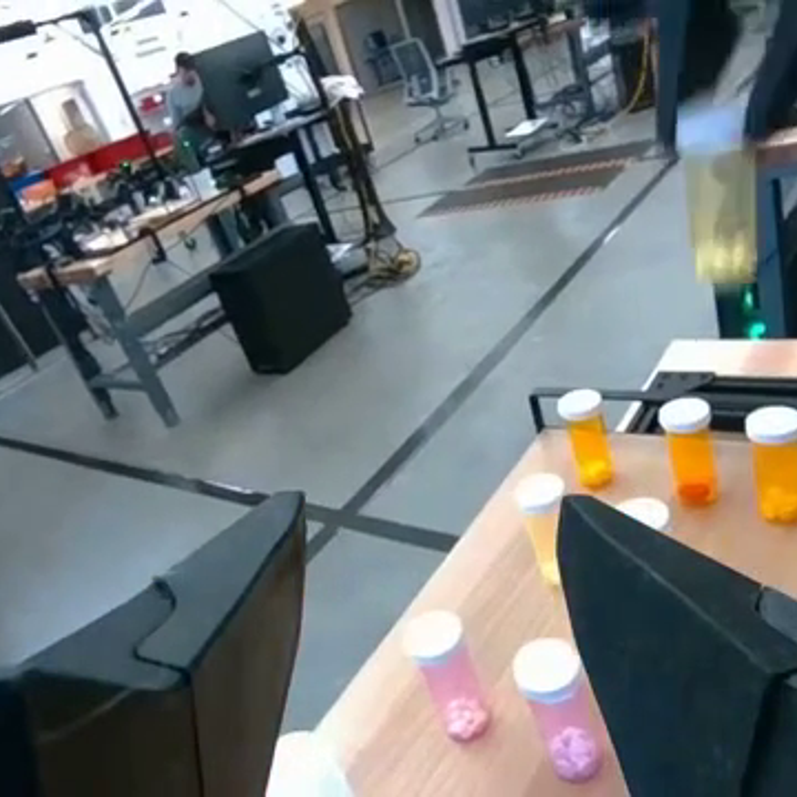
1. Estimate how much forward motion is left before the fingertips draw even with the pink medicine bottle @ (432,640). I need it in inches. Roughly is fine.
6 in
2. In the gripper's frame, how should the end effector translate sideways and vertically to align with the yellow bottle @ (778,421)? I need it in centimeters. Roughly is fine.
right 19 cm, down 8 cm
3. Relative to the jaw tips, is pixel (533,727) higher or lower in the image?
lower
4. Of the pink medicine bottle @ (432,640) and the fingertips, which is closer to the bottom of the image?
the pink medicine bottle @ (432,640)
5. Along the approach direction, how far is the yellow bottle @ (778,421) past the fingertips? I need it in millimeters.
247 mm
